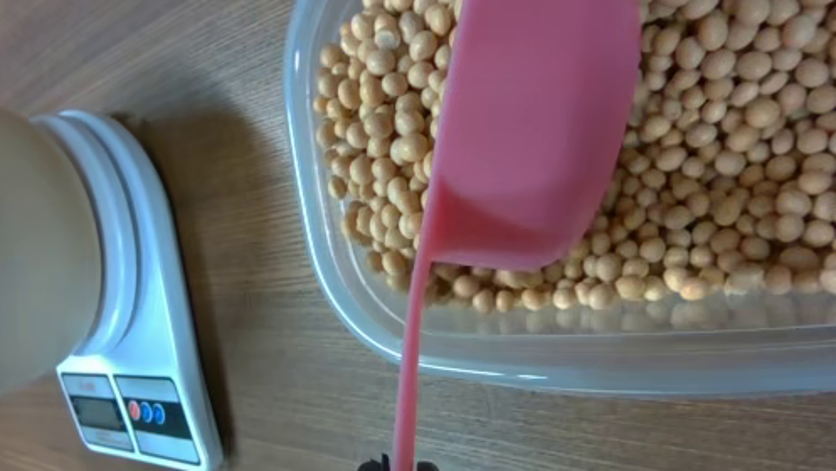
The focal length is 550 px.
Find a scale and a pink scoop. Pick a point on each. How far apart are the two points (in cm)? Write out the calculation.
Scale: at (130, 379), depth ≈ 32.7 cm
Pink scoop: at (542, 81), depth ≈ 10.4 cm
Offset across the image ≈ 21.2 cm
Depth offset = 32.7 - 10.4 = 22.3 cm
Straight-line distance = √(offset across the image² + depth offset²) = √(21.2² + 22.3²) = 30.8 cm
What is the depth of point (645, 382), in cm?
11.5
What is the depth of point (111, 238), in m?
0.281
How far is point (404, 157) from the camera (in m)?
0.142
